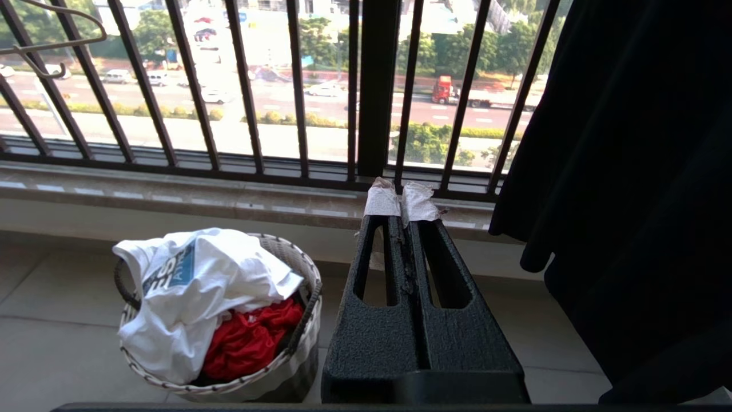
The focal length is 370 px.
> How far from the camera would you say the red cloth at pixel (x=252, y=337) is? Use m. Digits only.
0.654
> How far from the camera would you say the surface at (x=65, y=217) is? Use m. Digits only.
1.112
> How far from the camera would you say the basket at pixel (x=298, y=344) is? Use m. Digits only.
0.664
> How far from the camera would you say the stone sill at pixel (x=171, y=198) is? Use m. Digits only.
1.034
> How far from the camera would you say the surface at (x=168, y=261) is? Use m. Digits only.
0.718
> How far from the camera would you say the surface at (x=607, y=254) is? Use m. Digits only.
0.427
